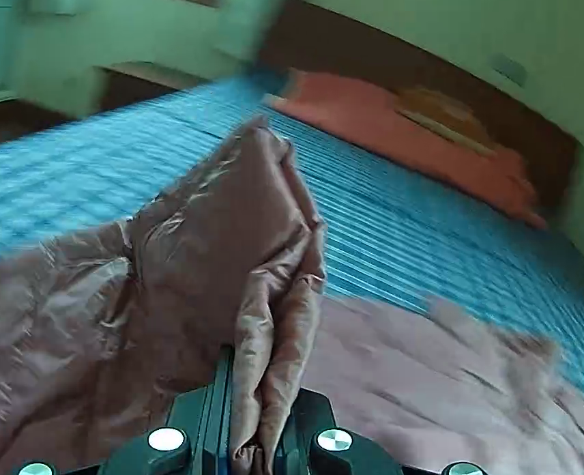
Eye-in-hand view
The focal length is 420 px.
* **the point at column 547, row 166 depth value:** 5 feet
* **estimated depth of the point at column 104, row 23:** 6 feet
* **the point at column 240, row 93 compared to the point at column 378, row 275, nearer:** the point at column 378, row 275
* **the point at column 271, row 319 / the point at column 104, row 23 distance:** 8 feet
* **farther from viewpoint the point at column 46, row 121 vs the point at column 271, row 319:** the point at column 46, row 121
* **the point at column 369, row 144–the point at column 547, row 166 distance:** 3 feet
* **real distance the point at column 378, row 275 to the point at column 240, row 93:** 3 feet
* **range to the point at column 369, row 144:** 4 feet
